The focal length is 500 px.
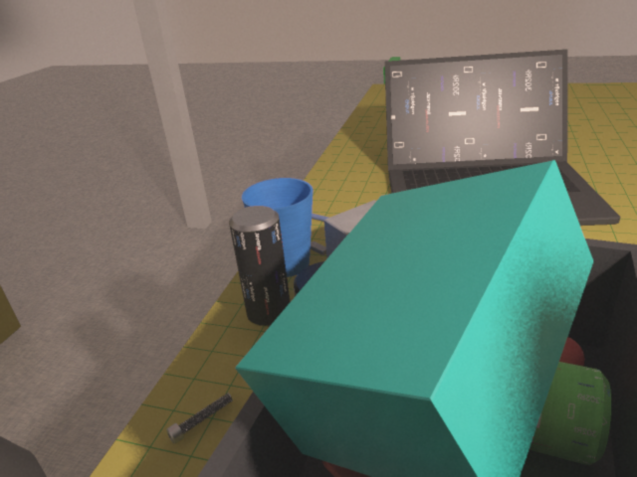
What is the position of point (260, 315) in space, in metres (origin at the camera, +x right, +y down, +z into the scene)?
(-0.066, 0.087, 0.562)

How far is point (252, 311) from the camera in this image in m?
0.564

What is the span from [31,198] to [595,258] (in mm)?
2649

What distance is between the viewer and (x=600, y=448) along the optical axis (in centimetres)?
36.3

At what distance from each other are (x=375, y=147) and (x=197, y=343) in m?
0.619

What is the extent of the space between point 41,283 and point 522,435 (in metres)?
1.922

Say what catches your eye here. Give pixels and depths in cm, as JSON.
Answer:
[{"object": "bolt", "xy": [197, 418], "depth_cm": 45.7}, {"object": "box", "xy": [431, 330], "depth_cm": 23.7}, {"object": "cup", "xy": [290, 216], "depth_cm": 60.1}, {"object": "can", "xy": [260, 262], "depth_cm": 52.5}]

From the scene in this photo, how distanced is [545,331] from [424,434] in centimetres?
10.6

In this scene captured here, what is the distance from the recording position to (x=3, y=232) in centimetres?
219.4

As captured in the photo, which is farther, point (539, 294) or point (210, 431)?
point (210, 431)

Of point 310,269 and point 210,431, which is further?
point 310,269

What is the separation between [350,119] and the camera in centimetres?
120.4

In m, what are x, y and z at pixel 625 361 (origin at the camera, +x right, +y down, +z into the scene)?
(0.251, 0.100, 0.408)

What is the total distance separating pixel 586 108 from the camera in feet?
3.750

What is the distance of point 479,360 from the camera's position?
0.229 meters

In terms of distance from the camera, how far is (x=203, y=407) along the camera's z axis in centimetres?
48.0

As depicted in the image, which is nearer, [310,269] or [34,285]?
[310,269]

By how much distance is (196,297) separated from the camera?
1673 mm
